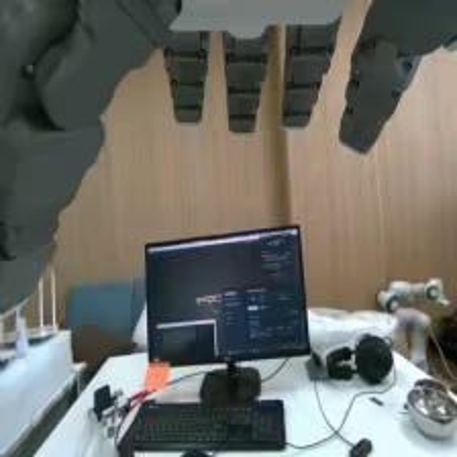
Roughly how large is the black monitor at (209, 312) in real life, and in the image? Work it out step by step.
Actual size ≈ 52.6 cm
Opposite edges: (150, 318), (305, 305)
Apparent size = √((305 - 150)² + (318 - 305)²) = 156 px
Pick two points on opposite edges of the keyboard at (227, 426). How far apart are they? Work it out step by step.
Actual size ≈ 42.8 cm
Opposite edges: (133, 428), (284, 425)
Apparent size = √((284 - 133)² + (428 - 425)²) = 151 px
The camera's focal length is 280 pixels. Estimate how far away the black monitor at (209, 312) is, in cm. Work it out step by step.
Distance from the camera = focal length × actual size / apparent size = 280 × 52.6 / 156 = 94.4 cm
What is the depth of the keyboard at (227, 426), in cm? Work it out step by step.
Distance from the camera = focal length × actual size / apparent size = 280 × 42.8 / 151 = 79.4 cm
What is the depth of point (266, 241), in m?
0.961
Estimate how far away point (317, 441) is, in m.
0.702
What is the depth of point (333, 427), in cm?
74.0
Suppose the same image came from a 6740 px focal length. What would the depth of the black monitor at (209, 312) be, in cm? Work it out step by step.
Distance from the camera = focal length × actual size / apparent size = 6740 × 52.6 / 156 = 2272.6 cm
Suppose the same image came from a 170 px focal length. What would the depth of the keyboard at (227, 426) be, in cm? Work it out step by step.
Distance from the camera = focal length × actual size / apparent size = 170 × 42.8 / 151 = 48.2 cm
